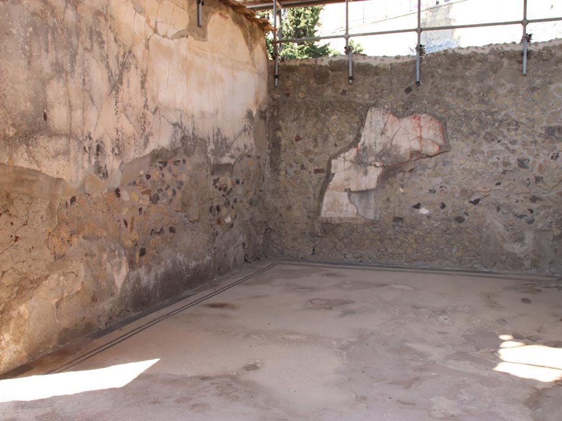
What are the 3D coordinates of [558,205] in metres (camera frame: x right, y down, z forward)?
(2.27, -0.04, 4.19)

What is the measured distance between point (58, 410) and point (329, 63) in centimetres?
375

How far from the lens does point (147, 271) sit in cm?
325

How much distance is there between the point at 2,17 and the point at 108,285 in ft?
4.75

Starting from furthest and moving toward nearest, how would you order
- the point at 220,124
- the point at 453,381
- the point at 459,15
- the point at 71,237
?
the point at 459,15, the point at 220,124, the point at 71,237, the point at 453,381

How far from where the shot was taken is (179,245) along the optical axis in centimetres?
362

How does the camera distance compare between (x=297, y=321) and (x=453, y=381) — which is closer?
(x=453, y=381)

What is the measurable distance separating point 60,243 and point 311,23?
10.9m

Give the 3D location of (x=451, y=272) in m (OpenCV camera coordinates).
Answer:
(1.46, 0.53, 4.37)

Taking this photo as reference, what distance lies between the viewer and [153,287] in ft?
10.9

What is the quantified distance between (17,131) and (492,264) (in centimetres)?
374

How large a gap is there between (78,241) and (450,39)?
1296cm

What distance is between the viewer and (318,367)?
234 centimetres

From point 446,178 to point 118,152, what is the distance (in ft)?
9.27

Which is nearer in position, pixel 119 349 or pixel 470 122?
pixel 119 349

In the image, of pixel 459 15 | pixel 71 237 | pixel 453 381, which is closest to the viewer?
pixel 453 381

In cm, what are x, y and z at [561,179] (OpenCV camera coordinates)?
(229, -26, 419)

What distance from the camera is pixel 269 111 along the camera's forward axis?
4.95 m

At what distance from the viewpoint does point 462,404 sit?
197 cm

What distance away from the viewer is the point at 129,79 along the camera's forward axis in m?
3.02

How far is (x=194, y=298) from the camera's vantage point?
3522 mm

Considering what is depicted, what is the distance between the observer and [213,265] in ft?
13.4

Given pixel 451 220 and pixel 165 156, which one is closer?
pixel 165 156
